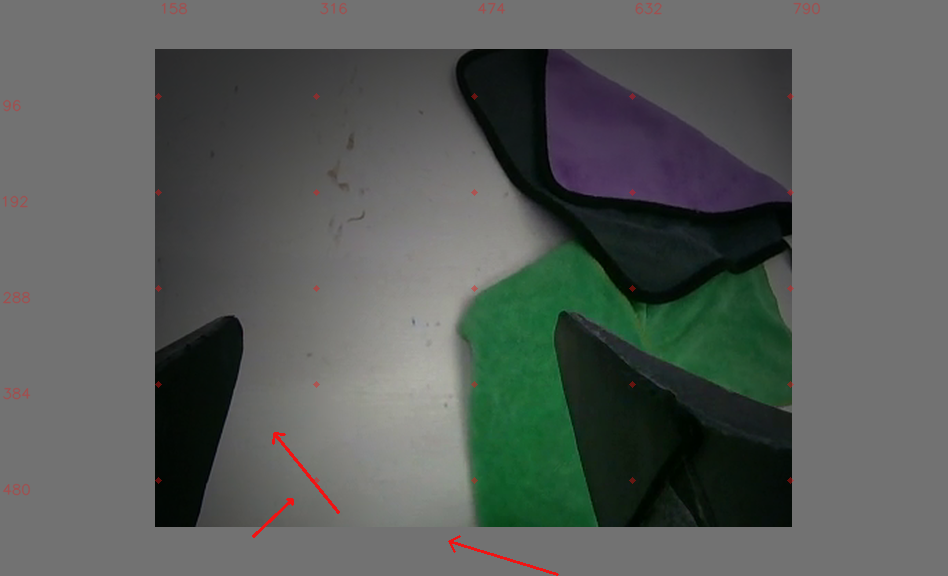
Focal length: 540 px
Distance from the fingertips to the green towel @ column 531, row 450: 10.7 inches.
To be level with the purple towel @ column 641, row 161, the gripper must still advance 11.0 inches.
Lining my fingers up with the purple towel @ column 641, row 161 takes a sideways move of 7.7 inches right.
